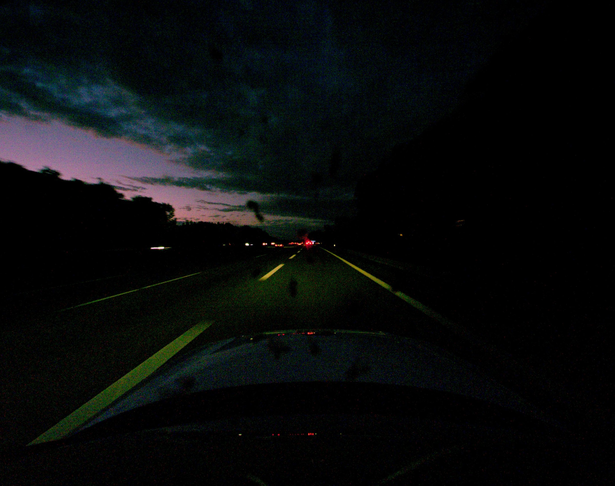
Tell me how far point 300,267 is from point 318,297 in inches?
302

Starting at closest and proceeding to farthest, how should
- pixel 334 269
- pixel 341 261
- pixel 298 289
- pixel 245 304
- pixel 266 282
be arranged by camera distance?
pixel 245 304 → pixel 298 289 → pixel 266 282 → pixel 334 269 → pixel 341 261

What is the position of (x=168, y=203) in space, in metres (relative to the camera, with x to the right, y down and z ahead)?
(-45.42, -11.75, 72.83)

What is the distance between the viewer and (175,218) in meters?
75.6

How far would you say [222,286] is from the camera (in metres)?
8.20

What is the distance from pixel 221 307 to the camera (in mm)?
5482

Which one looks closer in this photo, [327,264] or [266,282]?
[266,282]

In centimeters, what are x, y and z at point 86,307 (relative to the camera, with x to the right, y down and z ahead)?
(-559, 160, 571)

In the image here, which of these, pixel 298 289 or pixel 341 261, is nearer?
pixel 298 289

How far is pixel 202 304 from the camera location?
5836 millimetres

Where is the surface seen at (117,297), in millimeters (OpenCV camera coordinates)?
(-5632, 1602, 6668)

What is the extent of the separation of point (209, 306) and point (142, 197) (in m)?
72.4

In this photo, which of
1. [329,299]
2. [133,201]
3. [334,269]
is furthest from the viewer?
[133,201]

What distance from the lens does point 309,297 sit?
633 cm

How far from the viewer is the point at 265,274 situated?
11.0 m

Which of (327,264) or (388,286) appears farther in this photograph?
(327,264)

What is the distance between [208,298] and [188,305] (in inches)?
27.9

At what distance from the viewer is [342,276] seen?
1011 centimetres

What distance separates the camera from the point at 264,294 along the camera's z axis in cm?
683

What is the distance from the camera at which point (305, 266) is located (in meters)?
14.4

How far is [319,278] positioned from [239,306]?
4.58 metres

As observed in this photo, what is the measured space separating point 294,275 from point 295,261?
24.4 feet

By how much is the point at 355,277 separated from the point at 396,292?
313 centimetres
